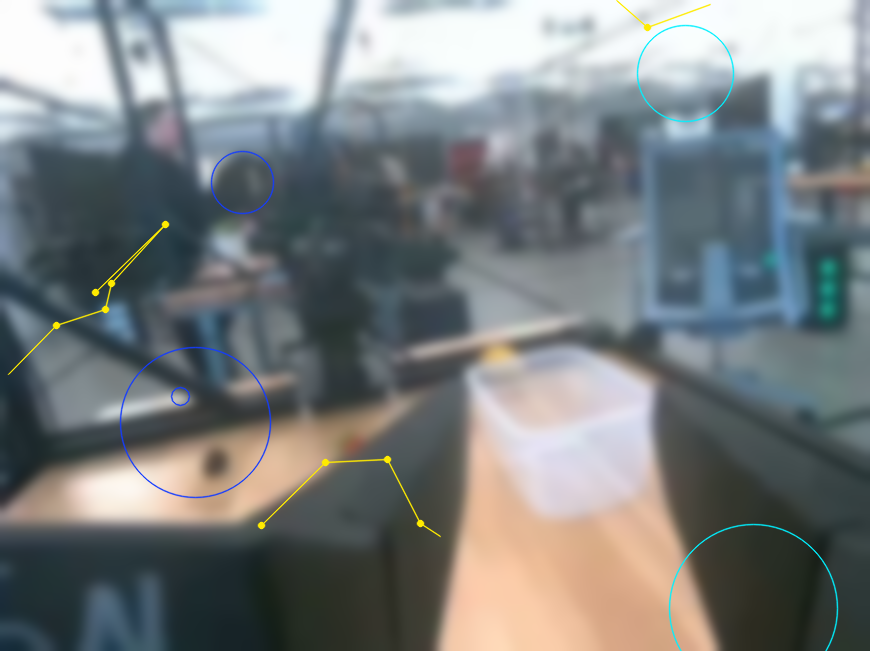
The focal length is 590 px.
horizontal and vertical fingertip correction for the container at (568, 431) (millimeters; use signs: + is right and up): (+38, -172)
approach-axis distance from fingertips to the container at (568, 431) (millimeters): 278
